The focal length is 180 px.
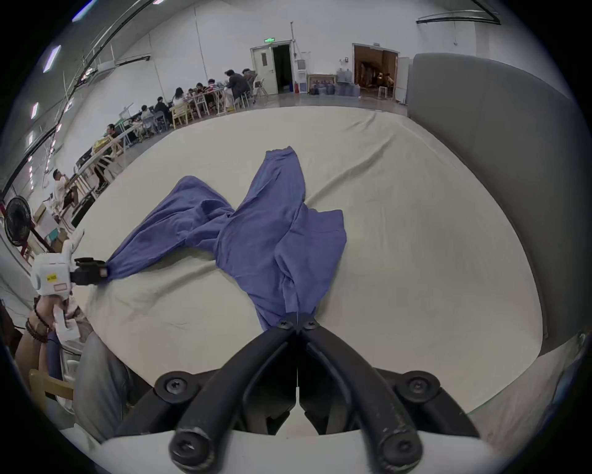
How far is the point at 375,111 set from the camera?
0.907m

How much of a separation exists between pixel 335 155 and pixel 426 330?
19.30 inches

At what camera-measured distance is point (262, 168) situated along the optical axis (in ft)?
1.469

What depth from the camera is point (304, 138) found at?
0.582 metres

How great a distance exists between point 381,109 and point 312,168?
15.675 ft

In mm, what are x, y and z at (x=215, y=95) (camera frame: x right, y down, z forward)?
(-2366, -4134, 3658)

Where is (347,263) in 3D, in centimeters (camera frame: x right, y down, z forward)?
(8.1, 4.0, 26.3)

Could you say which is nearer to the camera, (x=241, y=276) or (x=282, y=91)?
(x=241, y=276)

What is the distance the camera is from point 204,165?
1.722 feet

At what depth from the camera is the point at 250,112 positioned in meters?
1.033

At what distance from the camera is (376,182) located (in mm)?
388

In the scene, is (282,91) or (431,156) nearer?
(431,156)

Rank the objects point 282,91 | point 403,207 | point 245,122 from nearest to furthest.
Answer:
point 403,207 < point 245,122 < point 282,91

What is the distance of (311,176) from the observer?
0.414m

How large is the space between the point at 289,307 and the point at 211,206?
0.274 m

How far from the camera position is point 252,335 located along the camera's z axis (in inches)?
8.12

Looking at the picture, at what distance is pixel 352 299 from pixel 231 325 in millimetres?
173

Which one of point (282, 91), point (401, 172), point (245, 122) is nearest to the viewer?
point (401, 172)

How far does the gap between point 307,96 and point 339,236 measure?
614.9 centimetres

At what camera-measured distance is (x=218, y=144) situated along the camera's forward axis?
643 millimetres

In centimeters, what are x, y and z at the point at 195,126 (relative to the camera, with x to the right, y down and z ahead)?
(-77.3, -85.0, 103.7)

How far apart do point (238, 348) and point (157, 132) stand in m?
7.311

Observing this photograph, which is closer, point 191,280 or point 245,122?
point 191,280
